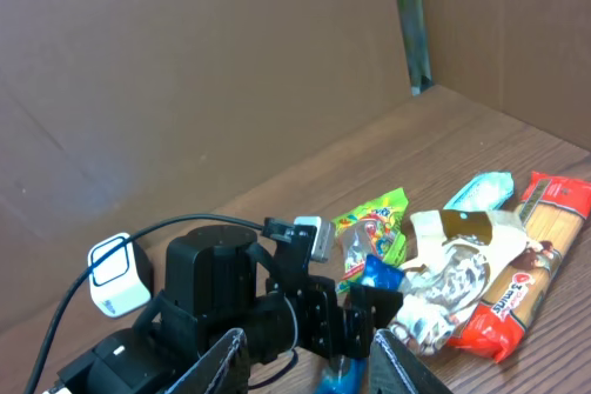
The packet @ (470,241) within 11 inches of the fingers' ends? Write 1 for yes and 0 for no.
0

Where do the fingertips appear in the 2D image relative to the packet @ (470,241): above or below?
below

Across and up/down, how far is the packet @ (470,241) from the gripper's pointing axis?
right 8.2 inches, down 6.7 inches

